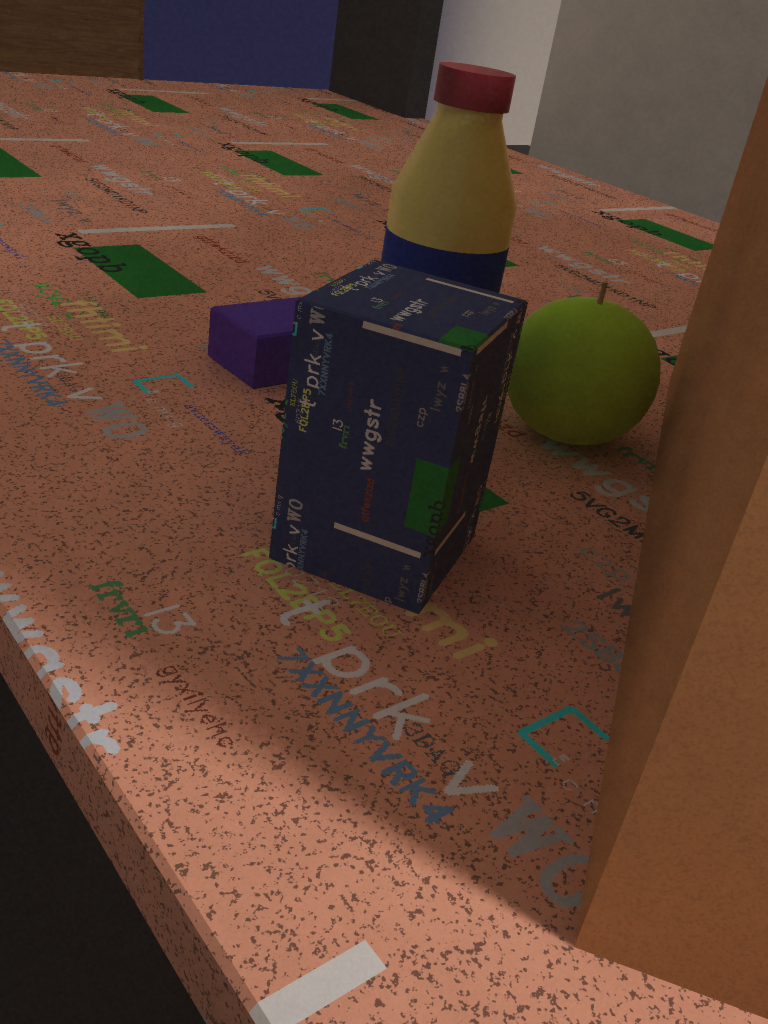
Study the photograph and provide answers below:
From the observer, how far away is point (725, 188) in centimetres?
441.6

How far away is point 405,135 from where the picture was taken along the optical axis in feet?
3.781

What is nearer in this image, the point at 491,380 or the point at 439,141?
the point at 491,380

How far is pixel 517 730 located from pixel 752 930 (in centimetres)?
9.3

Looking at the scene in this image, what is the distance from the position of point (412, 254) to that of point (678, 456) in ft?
0.435

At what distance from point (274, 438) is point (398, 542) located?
4.99 inches

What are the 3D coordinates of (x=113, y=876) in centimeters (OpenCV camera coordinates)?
(-31.3, 42.2, 111.9)

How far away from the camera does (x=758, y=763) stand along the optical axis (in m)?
0.188

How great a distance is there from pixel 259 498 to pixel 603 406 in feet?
0.527

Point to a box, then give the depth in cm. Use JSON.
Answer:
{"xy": [390, 428], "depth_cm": 30.3}

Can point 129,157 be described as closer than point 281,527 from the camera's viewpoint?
No

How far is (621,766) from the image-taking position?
9.37 inches

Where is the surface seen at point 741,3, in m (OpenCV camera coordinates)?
(1.557, -2.214, 4.206)

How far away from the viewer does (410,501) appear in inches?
12.27

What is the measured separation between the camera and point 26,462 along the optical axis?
0.378 m

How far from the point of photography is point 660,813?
0.660 feet

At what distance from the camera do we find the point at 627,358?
0.427 m

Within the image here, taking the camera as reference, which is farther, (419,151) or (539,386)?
(539,386)
